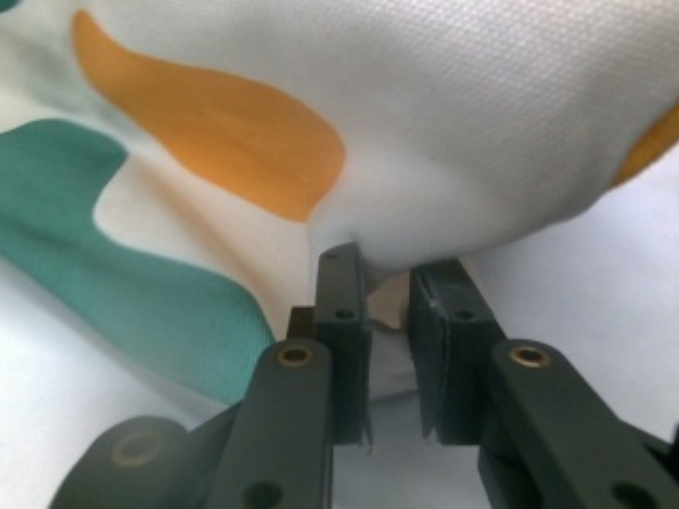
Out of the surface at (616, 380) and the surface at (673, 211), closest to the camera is the surface at (616, 380).
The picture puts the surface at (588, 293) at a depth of 0.168 meters.
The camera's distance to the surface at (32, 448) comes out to 0.122 meters.
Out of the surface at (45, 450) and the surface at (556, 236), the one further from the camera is the surface at (556, 236).
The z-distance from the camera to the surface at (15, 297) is 0.149 meters.
